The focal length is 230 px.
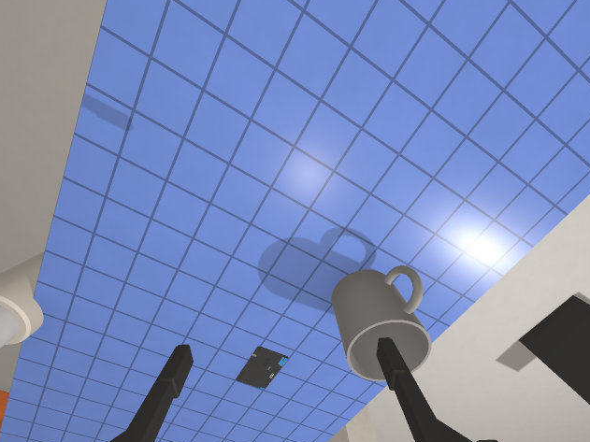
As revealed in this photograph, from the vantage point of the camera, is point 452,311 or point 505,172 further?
point 452,311

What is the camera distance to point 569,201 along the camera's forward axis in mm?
287

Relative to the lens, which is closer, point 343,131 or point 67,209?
point 343,131

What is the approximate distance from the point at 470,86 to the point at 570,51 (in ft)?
0.32

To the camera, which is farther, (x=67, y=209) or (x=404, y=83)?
(x=67, y=209)

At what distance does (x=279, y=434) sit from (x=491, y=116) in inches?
23.74

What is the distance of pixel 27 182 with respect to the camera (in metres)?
1.12

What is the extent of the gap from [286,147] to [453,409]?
8.674ft

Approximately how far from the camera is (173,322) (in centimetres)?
33.5

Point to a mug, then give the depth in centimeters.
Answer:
(372, 307), 25.0 centimeters

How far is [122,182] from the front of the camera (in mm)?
259

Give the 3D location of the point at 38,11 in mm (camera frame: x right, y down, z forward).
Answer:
(-979, -803, 886)

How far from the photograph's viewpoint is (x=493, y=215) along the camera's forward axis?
0.953 feet

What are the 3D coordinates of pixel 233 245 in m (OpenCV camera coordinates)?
(-0.078, 0.030, 0.293)

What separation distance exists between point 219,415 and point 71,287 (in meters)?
0.32

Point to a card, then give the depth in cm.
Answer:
(262, 367), 37.4 cm

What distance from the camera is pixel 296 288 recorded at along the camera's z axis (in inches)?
12.61

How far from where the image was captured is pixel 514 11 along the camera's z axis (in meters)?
0.21

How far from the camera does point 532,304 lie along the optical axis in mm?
1514
